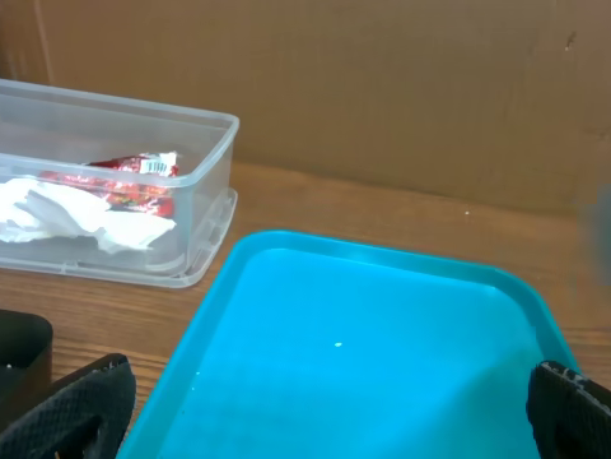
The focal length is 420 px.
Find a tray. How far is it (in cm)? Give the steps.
Pixel: (362, 349)
Opposite edges: (180, 344), (565, 344)
Size in the image = 565 - 180 = 385 px
Real size ≈ 30.9 cm
Depth = focal length · real size / size in the image = 420 · 30.9 / 385 = 33.7 cm
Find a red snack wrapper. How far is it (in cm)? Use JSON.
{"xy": [133, 196], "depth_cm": 31.9}
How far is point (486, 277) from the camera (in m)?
0.423
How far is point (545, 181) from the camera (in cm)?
59.2
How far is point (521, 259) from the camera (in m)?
0.492
